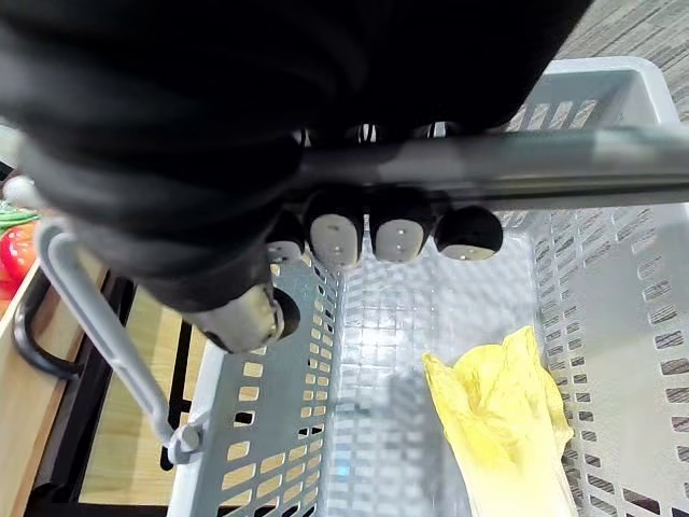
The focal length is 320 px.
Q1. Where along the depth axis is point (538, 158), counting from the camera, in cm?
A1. 8 centimetres

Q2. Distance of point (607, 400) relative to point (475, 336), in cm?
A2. 11 centimetres

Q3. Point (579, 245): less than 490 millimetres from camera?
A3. yes

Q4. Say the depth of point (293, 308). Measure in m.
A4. 0.12 metres

